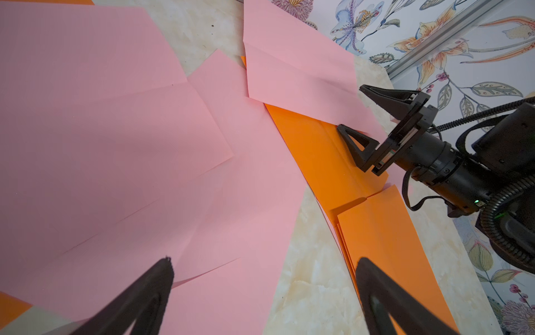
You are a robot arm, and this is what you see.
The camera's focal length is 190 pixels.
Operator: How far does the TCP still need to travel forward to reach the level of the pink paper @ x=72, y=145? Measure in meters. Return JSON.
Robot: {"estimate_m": 0.08}
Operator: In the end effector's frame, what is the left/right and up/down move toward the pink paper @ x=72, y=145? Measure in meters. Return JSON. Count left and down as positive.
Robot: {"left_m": 0.16, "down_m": -0.03}
